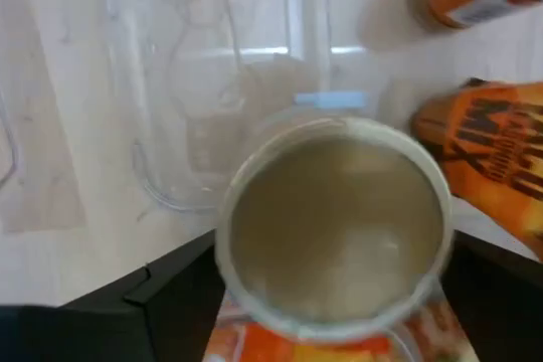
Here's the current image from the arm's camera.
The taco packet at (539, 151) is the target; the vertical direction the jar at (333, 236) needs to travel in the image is up.
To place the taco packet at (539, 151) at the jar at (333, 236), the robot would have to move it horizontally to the left in the image.
